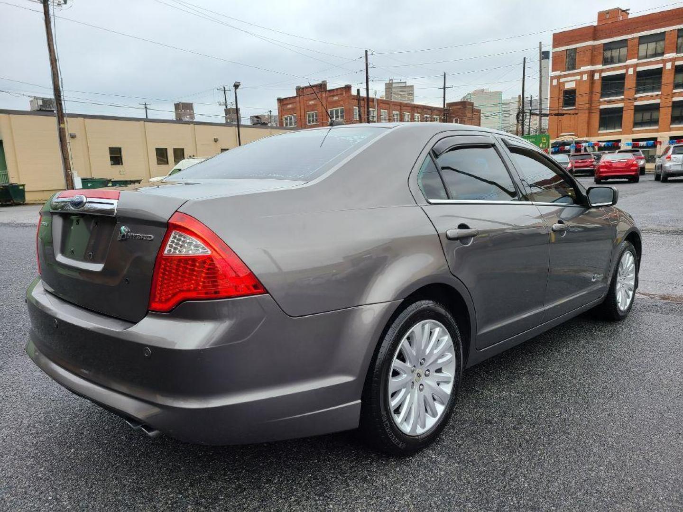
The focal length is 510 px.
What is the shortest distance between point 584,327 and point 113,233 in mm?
3841

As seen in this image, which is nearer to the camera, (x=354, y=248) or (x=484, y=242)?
(x=354, y=248)

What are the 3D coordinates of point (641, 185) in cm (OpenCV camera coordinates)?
(1326, -312, 2266)

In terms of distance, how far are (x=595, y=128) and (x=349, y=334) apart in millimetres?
60213

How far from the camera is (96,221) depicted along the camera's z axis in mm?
2139

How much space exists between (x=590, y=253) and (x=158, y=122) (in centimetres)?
3915

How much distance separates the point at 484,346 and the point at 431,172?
103cm

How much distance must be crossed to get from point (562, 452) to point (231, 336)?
1705 millimetres

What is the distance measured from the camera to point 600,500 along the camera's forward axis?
2.09m

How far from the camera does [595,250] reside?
3.84m

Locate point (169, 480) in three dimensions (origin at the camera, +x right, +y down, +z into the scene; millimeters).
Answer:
(-758, 985, 2250)

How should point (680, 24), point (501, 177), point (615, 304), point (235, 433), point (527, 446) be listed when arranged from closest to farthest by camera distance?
point (235, 433), point (527, 446), point (501, 177), point (615, 304), point (680, 24)

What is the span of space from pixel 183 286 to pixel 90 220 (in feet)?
2.11

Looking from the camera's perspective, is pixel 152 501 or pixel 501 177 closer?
pixel 152 501

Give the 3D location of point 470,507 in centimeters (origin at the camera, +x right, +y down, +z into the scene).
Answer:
(51, 101, 205)

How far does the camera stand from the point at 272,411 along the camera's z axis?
1.95 meters

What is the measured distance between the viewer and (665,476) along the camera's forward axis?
7.35 ft

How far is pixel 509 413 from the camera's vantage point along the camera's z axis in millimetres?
2840

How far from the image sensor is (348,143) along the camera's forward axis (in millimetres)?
2695

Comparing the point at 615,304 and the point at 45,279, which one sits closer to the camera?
the point at 45,279

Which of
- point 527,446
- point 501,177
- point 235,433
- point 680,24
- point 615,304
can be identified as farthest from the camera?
point 680,24

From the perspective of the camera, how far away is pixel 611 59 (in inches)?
2099

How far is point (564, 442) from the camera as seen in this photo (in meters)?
2.53
